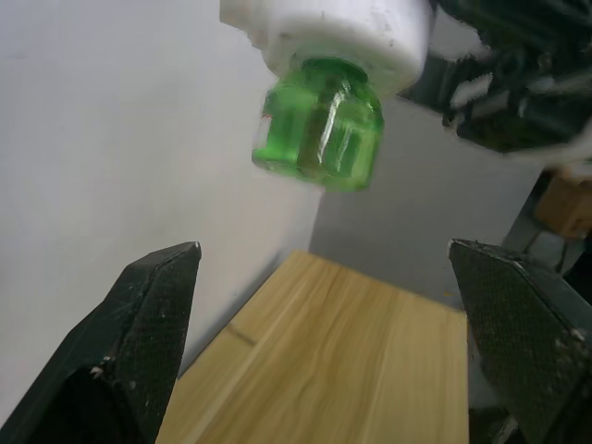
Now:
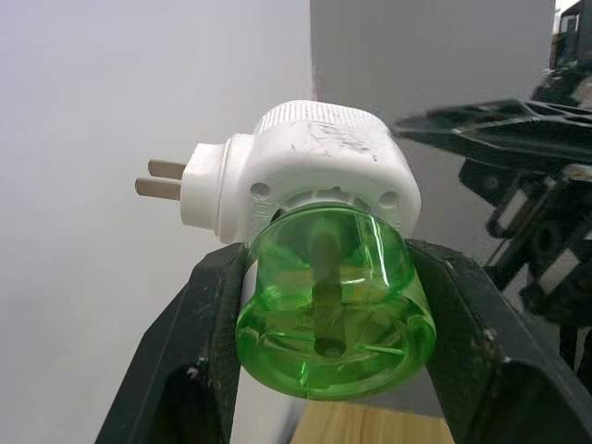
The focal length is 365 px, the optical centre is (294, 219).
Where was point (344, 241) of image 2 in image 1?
moved
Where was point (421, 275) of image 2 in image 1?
on the gripper
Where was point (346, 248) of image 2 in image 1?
moved
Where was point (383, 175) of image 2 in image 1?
moved
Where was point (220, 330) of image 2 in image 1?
on the gripper
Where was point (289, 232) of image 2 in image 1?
moved
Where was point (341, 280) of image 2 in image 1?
moved
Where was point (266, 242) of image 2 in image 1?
moved
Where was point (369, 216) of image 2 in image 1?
moved
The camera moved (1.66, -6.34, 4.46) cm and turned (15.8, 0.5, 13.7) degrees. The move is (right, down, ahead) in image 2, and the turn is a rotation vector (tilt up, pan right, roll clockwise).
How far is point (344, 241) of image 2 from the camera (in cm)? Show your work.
Same point in image 1: it moved, so can't triangulate
Depth by eye ≈ 7.8 cm
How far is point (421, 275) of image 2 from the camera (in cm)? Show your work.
Same point in image 1: it moves with the camera, so can't triangulate
Depth by eye ≈ 8.1 cm
